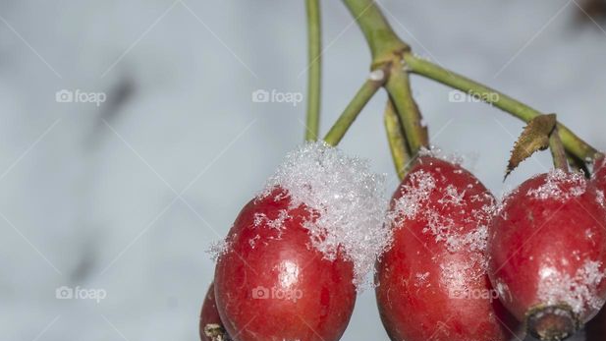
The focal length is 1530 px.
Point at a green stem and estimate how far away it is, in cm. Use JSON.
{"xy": [496, 100], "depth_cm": 13.6}
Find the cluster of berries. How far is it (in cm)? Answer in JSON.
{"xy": [448, 300], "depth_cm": 12.3}
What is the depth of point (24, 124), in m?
0.18
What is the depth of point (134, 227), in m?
0.18
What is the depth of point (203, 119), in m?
0.18
